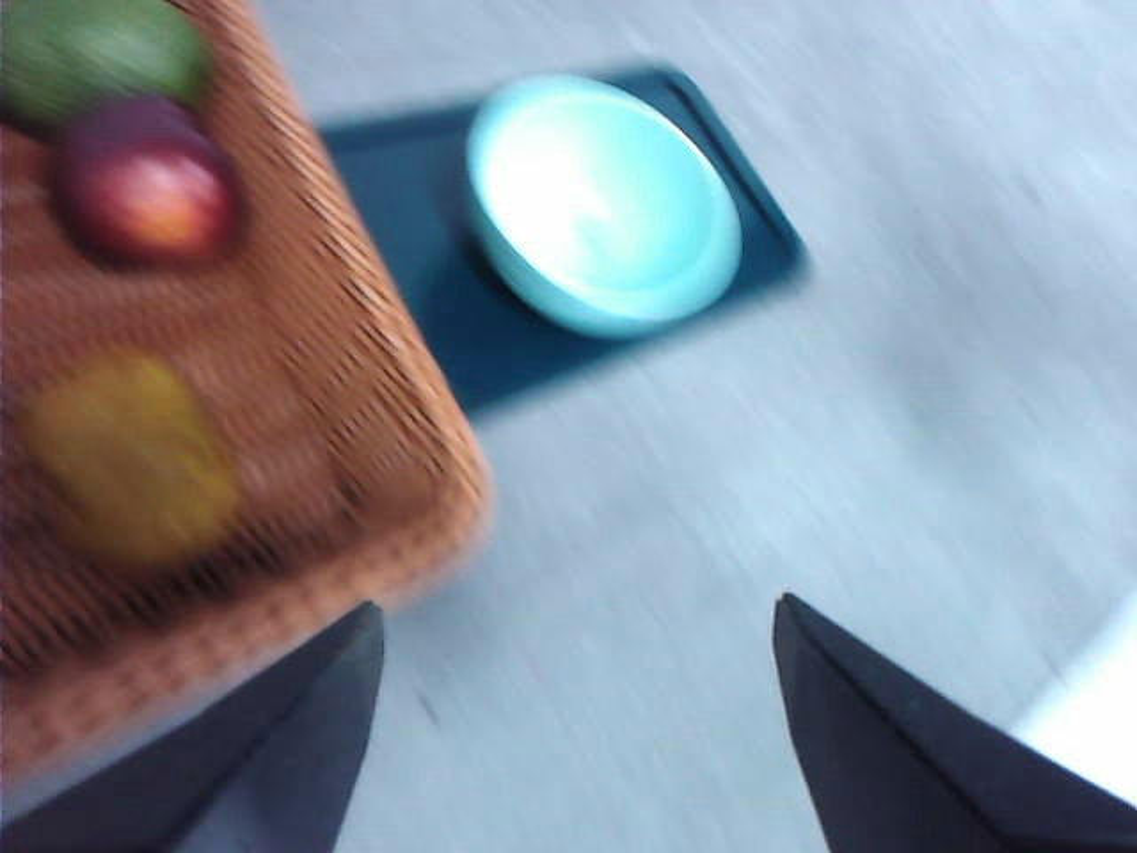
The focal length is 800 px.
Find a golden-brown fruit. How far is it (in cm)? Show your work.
Position in the image: (123, 459)
Endpoints: (92, 364), (179, 561)
Span in the image = √((179 - 92)² + (561 - 364)²) = 215 px
True span ≈ 6.6 cm
Depth = focal length · true span / span in the image = 800 · 6.6 / 215 = 24.6 cm
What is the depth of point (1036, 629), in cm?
42.1
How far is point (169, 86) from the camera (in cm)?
30.1
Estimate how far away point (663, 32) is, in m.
0.510
